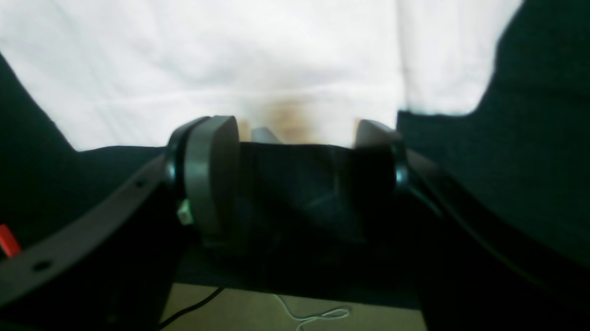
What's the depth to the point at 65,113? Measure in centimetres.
17
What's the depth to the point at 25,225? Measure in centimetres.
21
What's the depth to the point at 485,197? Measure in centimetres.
14
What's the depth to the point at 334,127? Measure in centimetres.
14
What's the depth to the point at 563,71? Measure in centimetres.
12
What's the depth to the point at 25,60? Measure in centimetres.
16
